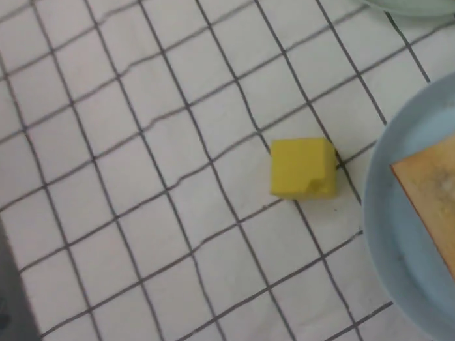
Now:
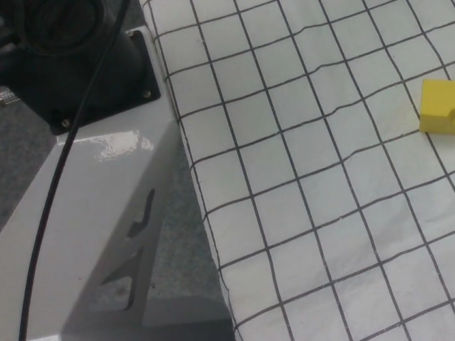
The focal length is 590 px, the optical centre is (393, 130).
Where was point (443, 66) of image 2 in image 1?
[308, 102]
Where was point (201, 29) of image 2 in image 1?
[10, 84]
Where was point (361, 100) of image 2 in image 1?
[209, 163]
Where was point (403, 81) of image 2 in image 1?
[258, 132]
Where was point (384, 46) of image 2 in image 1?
[235, 78]
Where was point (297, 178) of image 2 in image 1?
[141, 280]
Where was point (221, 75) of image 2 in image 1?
[40, 146]
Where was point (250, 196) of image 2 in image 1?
[88, 310]
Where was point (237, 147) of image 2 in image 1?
[67, 244]
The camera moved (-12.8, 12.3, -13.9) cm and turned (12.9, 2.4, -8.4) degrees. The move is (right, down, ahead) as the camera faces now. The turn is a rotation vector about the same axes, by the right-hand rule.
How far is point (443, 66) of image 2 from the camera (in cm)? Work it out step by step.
Match in image 1: (308, 102)
Lens distortion: small
Corrected for the turn = (308, 102) rotated by (-12.9, -2.4, 8.4) degrees = (277, 221)
Shift in x = 277 - 443 = -166 px
Pixels from centre = 277 - 393 = -116 px
Depth = (focal length * move right - pixels from centre * move ahead) / shift = (590 * (-12.8) - (-116) * (-13.9)) / (-166) = (-7552 - 1612.4) / (-166) = -9164.4 / (-166) = 55.2 cm
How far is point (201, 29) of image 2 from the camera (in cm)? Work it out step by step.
Match in image 1: (10, 84)
Lens distortion: small
Corrected for the turn = (10, 84) rotated by (-12.9, -2.4, 8.4) degrees = (-24, 159)
Shift in x = -24 - 201 = -225 px
Pixels from centre = -24 - 393 = -417 px
Depth = (focal length * move right - pixels from centre * move ahead) / shift = (590 * (-12.8) - (-417) * (-13.9)) / (-225) = (-7552 - 5796.3) / (-225) = -13348.3 / (-225) = 59.3 cm
